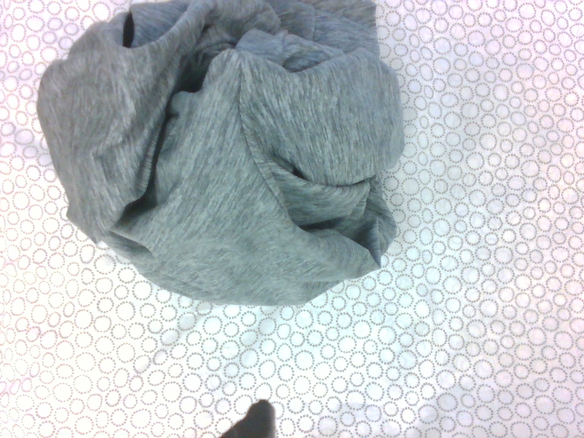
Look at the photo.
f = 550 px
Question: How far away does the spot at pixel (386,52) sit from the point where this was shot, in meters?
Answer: 0.407 m

